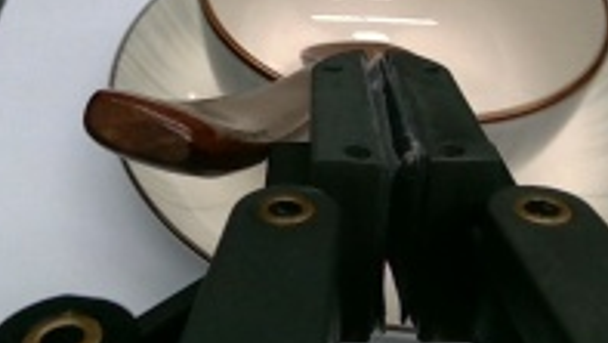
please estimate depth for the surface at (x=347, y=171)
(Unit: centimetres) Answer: The surface at (x=347, y=171) is at a depth of 8.2 centimetres.
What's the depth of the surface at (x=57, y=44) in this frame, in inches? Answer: Seen from the camera, the surface at (x=57, y=44) lies at a depth of 10.3 inches.
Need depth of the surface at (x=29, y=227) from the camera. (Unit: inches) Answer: The surface at (x=29, y=227) is at a depth of 8.1 inches.
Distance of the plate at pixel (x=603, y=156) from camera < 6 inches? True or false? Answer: false
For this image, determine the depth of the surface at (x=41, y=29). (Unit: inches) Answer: Relative to the camera, the surface at (x=41, y=29) sits at a depth of 10.5 inches.
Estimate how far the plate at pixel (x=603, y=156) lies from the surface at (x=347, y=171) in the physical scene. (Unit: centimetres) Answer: A straight line from the surface at (x=347, y=171) to the plate at pixel (x=603, y=156) would be 16.8 centimetres long.
